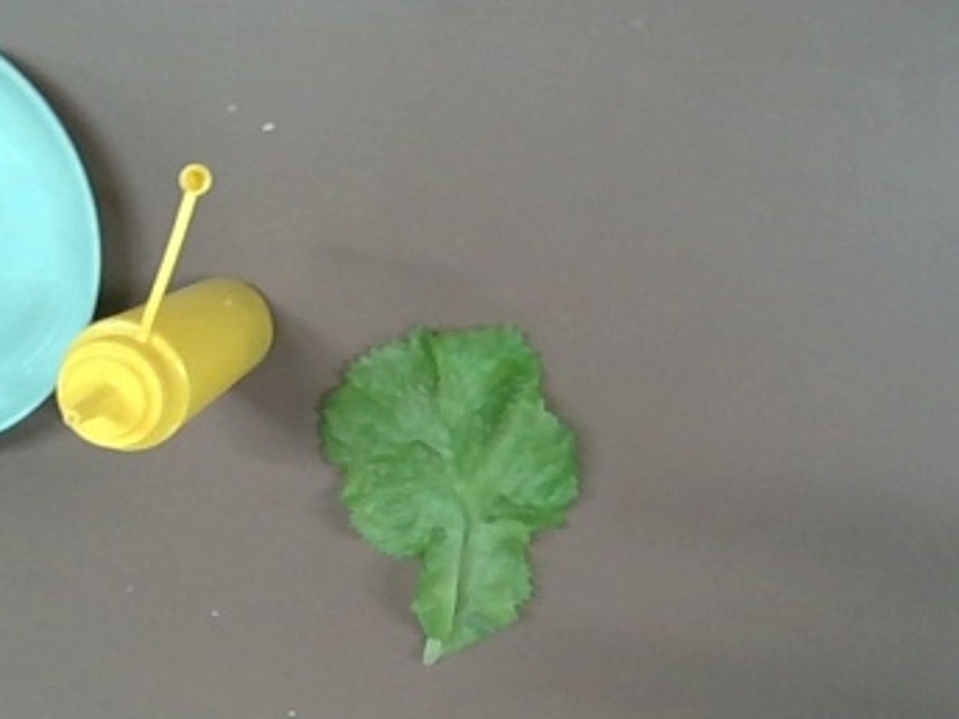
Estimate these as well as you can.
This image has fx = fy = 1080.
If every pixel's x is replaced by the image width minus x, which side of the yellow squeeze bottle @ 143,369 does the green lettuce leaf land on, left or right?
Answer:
Left
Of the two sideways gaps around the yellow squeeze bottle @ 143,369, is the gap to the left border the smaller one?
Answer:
Yes
